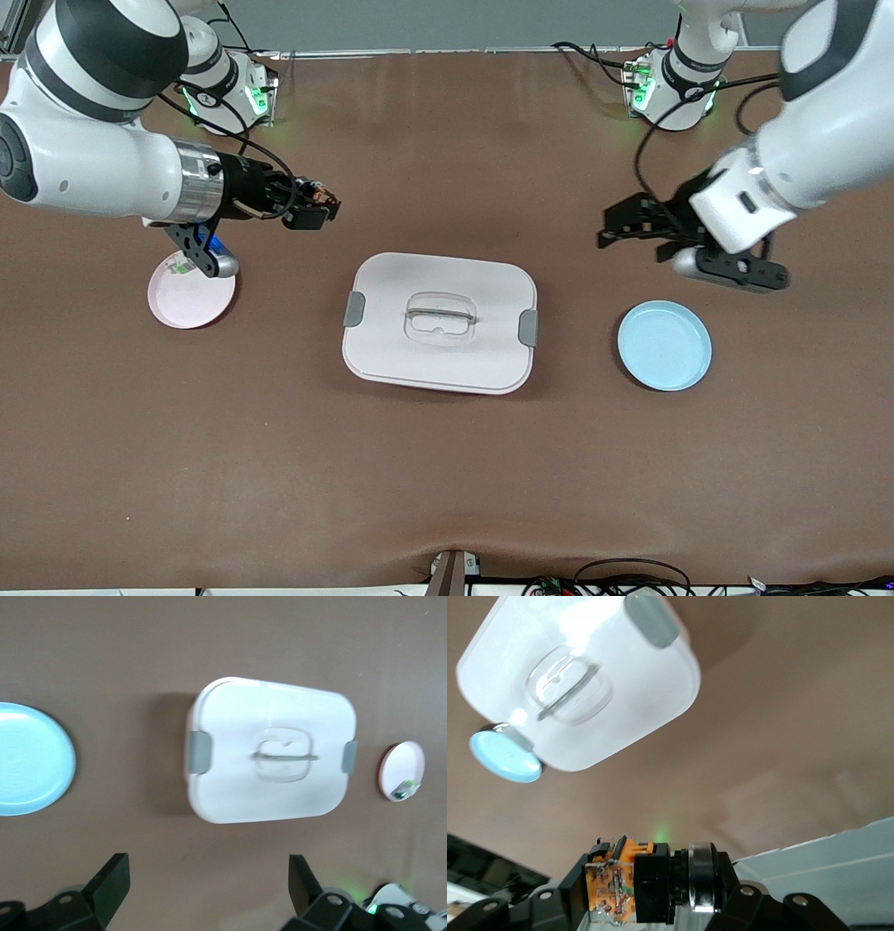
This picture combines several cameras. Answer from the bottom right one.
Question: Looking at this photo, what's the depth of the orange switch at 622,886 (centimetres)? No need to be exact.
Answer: It's 13 cm away.

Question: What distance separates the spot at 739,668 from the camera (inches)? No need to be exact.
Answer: Close to 19 in.

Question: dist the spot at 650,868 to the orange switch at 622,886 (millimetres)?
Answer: Straight line: 16 mm.

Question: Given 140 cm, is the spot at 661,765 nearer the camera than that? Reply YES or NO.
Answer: YES.

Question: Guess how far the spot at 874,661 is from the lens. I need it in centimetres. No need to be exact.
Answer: About 43 cm.

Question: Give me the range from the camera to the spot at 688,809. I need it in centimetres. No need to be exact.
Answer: It's roughly 79 cm from the lens.

